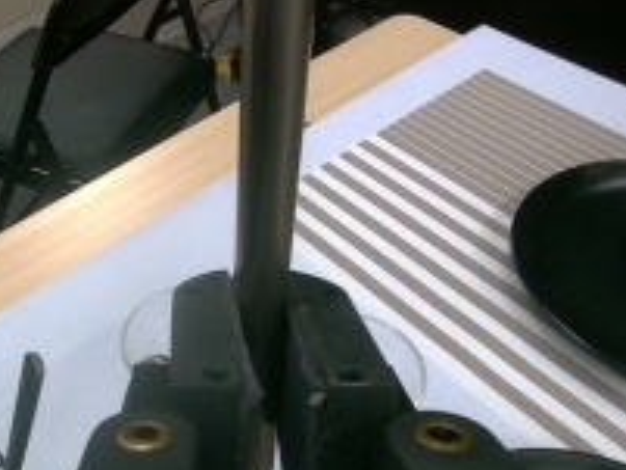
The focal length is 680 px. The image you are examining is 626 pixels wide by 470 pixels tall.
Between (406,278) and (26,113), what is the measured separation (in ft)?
1.934

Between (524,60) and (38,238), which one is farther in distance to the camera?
(524,60)

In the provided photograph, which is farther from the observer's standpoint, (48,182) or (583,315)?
(48,182)

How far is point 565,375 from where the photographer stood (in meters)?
0.461

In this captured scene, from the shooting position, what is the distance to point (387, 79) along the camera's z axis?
2.251 ft

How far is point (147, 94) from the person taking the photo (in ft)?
3.566

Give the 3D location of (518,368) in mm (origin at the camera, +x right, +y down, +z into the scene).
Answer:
(130, 88, 463)

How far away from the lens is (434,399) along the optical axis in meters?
0.440

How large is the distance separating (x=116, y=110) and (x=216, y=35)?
3.554ft

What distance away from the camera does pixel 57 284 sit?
1.601 ft

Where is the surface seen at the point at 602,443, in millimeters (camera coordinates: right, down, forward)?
(169, 125, 429)

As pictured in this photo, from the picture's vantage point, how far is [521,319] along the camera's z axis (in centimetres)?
49.1

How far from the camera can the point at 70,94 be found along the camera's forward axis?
108.1cm

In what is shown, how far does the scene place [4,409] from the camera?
412 millimetres

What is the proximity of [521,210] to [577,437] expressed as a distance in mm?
170

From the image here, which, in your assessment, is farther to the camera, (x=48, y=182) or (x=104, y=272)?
(x=48, y=182)

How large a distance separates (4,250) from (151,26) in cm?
79.9

